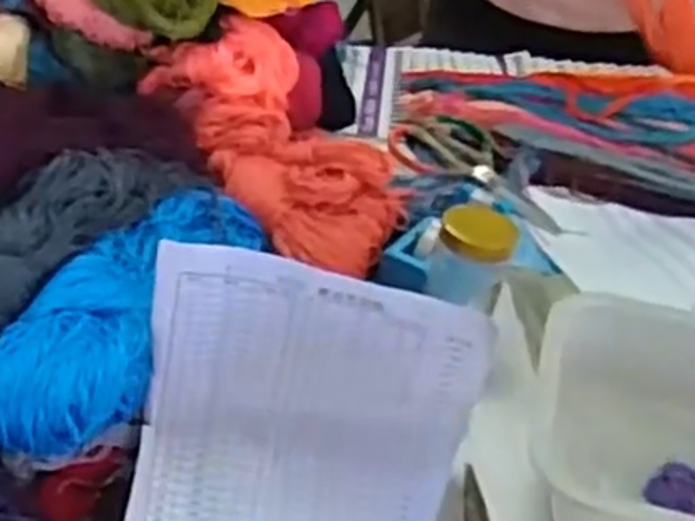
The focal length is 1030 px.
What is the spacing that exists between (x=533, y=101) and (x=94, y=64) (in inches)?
20.99

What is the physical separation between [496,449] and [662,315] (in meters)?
0.164

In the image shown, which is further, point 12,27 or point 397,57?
point 397,57

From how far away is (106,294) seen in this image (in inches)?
25.46

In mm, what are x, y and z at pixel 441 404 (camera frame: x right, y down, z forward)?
(59, 91, 665)

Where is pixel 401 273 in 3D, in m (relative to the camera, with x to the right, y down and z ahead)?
(0.044, 0.011, 0.869)

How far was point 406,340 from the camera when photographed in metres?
0.635

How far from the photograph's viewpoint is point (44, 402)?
0.573m

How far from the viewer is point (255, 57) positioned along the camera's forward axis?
992mm

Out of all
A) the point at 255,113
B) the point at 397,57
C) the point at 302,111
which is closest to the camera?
the point at 255,113

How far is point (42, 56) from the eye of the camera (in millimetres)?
944

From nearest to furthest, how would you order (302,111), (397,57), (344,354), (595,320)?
1. (344,354)
2. (595,320)
3. (302,111)
4. (397,57)

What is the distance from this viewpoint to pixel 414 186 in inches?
41.32

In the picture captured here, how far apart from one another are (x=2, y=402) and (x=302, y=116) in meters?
0.598

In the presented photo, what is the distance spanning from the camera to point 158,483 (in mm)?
673

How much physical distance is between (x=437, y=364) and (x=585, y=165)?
56.4 centimetres

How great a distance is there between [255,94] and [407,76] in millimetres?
375

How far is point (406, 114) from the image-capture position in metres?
1.239

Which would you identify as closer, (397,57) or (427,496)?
(427,496)

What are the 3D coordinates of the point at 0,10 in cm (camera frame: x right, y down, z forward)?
(-34.8, -25.1, 101.1)

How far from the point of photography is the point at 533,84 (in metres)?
1.274

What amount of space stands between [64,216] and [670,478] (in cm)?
42.9
